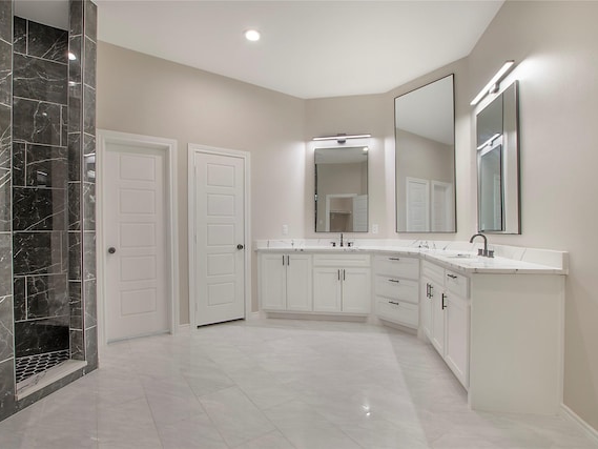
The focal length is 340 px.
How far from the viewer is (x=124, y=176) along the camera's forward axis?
3290mm

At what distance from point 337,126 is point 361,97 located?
1.56ft

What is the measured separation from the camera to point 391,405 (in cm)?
211

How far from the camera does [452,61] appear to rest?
3.60 meters

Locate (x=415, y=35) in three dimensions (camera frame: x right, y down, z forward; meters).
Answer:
(1.06, -1.72, 3.12)

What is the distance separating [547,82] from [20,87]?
3.82 metres

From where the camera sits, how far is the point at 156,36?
3.08 meters

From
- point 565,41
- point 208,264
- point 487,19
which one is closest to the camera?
point 565,41

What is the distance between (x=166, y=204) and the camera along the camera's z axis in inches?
138

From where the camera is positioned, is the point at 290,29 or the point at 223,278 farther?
the point at 223,278

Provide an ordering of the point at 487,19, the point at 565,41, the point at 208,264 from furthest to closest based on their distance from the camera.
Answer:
the point at 208,264 → the point at 487,19 → the point at 565,41

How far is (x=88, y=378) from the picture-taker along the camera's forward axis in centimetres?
248

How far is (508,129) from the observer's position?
2.58 m

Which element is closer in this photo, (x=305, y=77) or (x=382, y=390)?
(x=382, y=390)

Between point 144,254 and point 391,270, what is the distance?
2593mm

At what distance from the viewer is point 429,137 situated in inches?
152

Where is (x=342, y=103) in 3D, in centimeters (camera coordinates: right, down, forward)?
(57, -160, 450)

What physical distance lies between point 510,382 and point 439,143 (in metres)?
2.52

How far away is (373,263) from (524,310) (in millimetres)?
1967

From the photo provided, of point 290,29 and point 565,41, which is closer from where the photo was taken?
point 565,41

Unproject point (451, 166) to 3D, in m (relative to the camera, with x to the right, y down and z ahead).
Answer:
(1.63, -0.62, 3.67)

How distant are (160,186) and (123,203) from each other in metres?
0.40

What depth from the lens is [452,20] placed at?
2.90 metres
